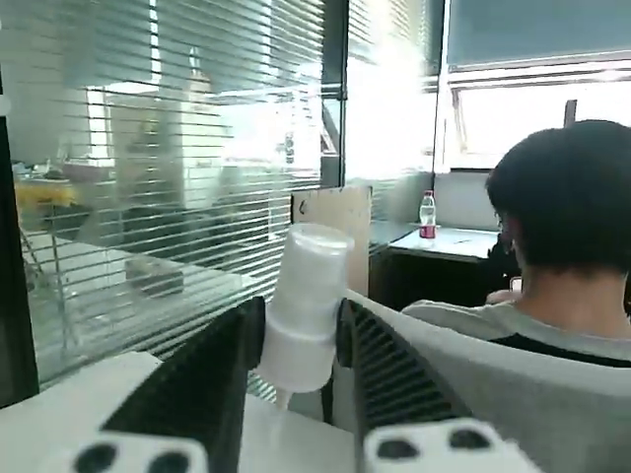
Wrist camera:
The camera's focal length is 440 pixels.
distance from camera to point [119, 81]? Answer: Looks like 0.796 m.
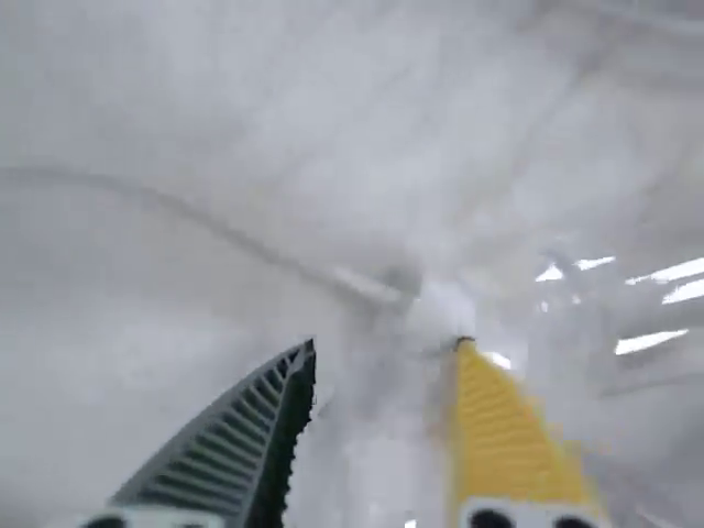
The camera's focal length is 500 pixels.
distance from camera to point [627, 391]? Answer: Looks like 0.144 m.
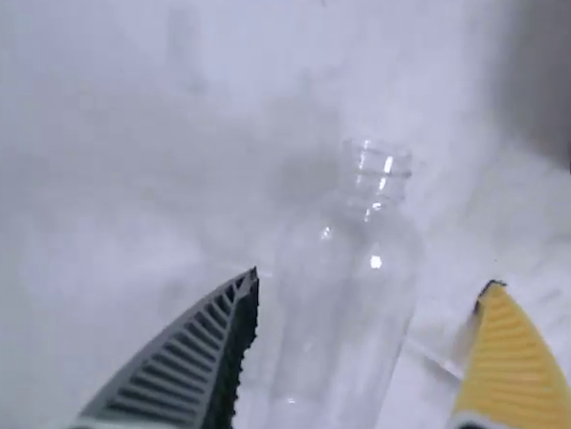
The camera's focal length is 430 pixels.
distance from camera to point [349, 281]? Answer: Looks like 0.149 m.
